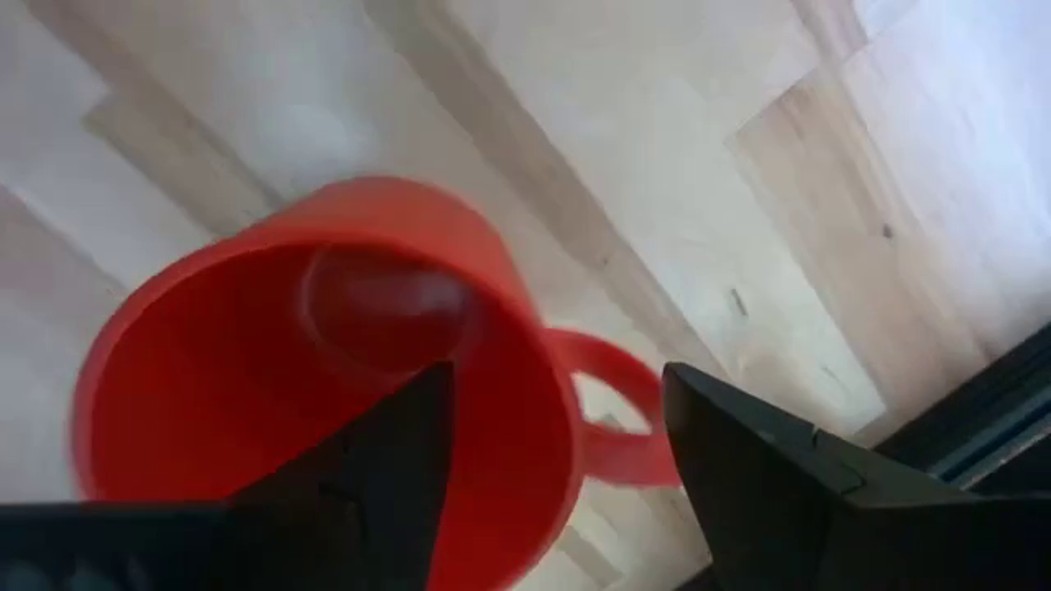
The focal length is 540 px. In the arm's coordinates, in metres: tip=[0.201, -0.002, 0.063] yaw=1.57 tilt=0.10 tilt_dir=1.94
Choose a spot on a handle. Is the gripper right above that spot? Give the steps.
Handle: pixel (582, 353)
Going straight down, the gripper lands at: (535, 277)
Gap right in the image ≈ 0.014 m
Gap up in the image ≈ -0.022 m
Image right, in the arm's axes = (cos(yaw), sin(yaw)) = (cos(1.57), sin(1.57)) = (0.001, 1.000)
Image up, in the arm's axes = (-sin(yaw), cos(yaw)) = (-1.000, 0.001)
Move = gap right * image right + gap up * image up = 0.014 * (0.001, 1.000) + (-0.022) * (-1.000, 0.001) = (0.022, 0.014) m
Target = tip + move = (0.201, -0.002) + (0.022, 0.014) = (0.223, 0.012) m
Length of the move = sqrt(0.022^2 + 0.014^2) = 0.026 m
Lined up (within 0.02 m)? 0.026 >= 0.02, so no
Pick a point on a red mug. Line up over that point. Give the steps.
Red mug: pixel (242, 360)
Going straight down, the gripper lands at: (535, 277)
Gap right in the image ≈ -0.087 m
Gap up in the image ≈ -0.012 m
Image right, in the arm's axes = (cos(yaw), sin(yaw)) = (cos(1.57), sin(1.57)) = (0.001, 1.000)
Image up, in the arm's axes = (-sin(yaw), cos(yaw)) = (-1.000, 0.001)
Move = gap right * image right + gap up * image up = -0.087 * (0.001, 1.000) + (-0.012) * (-1.000, 0.001) = (0.012, -0.087) m
Target = tip + move = (0.201, -0.002) + (0.012, -0.087) = (0.213, -0.089) m
Length of the move = sqrt(0.012^2 + (-0.087)^2) = 0.088 m
Lined up already (within 0.02 m)? 0.088 >= 0.02, so no
